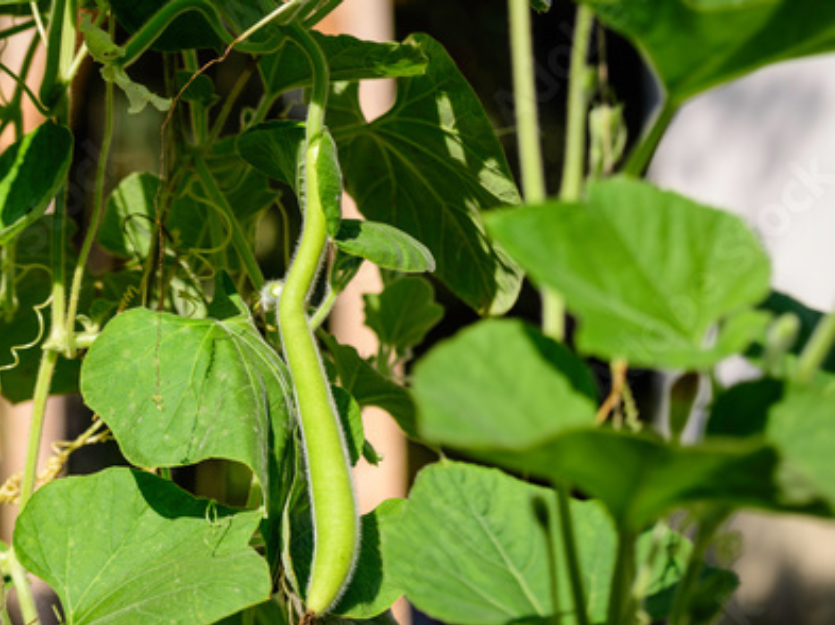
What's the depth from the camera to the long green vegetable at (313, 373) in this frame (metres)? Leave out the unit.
0.847
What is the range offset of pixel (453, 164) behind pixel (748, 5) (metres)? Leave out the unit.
0.489
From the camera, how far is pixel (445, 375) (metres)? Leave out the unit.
0.638
